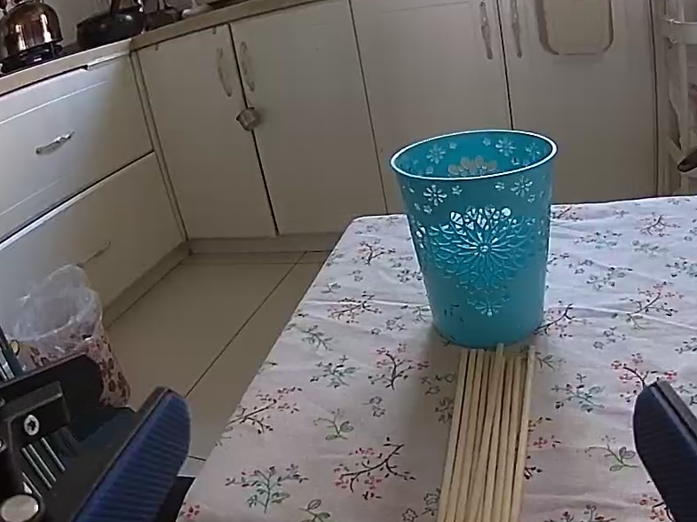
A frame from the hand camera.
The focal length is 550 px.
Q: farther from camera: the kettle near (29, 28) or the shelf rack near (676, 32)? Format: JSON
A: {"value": "kettle"}
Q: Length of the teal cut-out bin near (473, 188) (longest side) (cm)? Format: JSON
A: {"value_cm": 19.4}
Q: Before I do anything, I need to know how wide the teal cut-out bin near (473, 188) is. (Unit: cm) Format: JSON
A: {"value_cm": 10.8}
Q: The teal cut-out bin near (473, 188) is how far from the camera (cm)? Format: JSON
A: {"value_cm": 38.5}
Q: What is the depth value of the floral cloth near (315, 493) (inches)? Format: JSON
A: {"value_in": 13.0}
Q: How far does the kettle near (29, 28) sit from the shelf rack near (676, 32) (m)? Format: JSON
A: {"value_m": 1.753}
